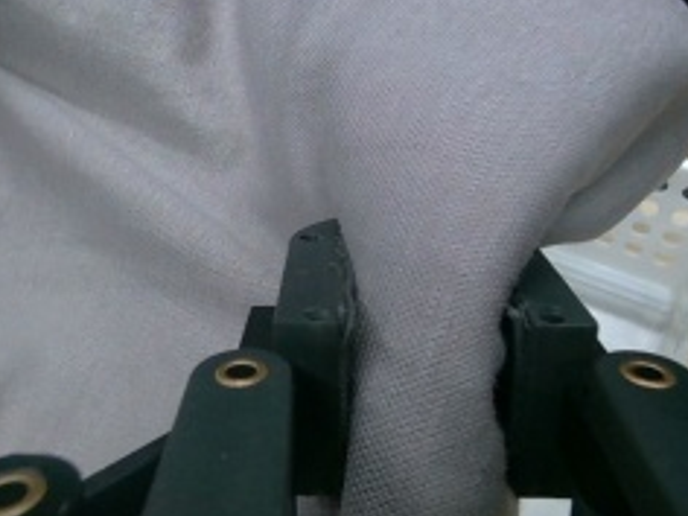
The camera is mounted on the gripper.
Of the spot at [284, 438] and the spot at [628, 13], the shallower in depth is the spot at [284, 438].
From the look of it, the spot at [284, 51] is 12 centimeters from the camera.
The estimated depth of the spot at [683, 243] from the camera is 31 centimeters.
From the camera's viewpoint, the closer of the spot at [552, 21] and the spot at [100, 68] is the spot at [552, 21].
The camera's distance to the spot at [304, 351] comes out to 8 centimeters.
